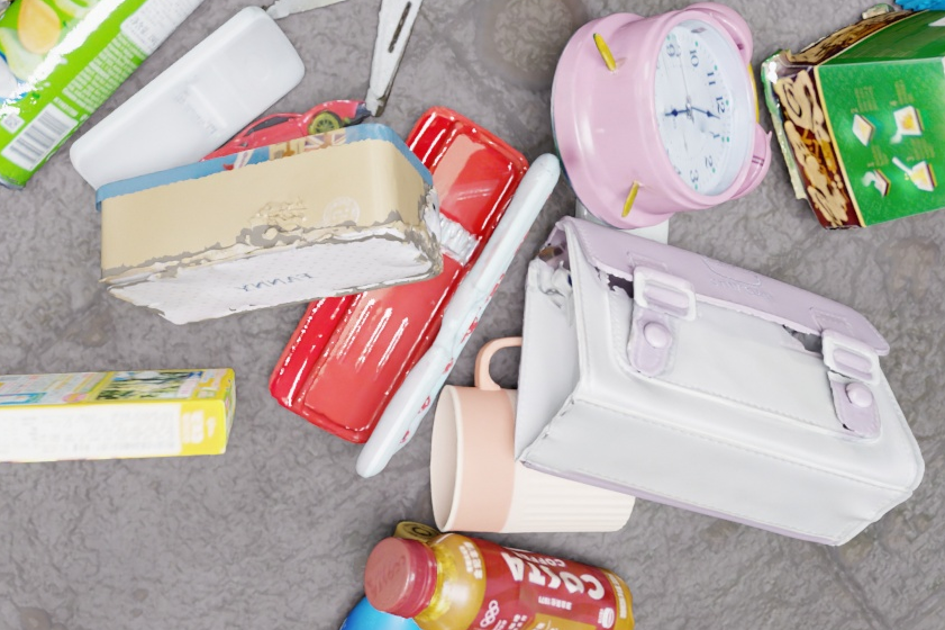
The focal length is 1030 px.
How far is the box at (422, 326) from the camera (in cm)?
57.6
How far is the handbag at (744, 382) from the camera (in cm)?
57.1
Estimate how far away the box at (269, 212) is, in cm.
54.0
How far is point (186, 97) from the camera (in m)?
0.565
